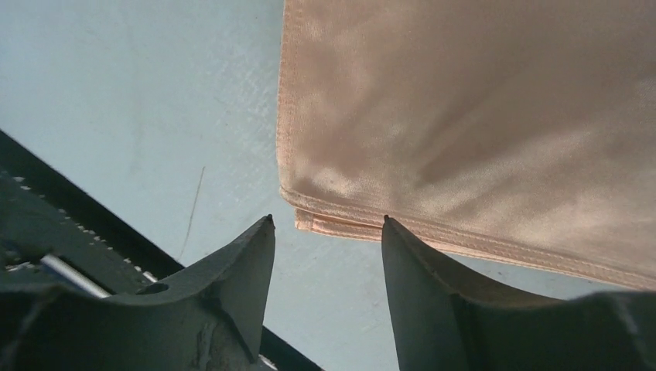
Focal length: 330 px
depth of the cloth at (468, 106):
137 millimeters
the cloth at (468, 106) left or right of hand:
right
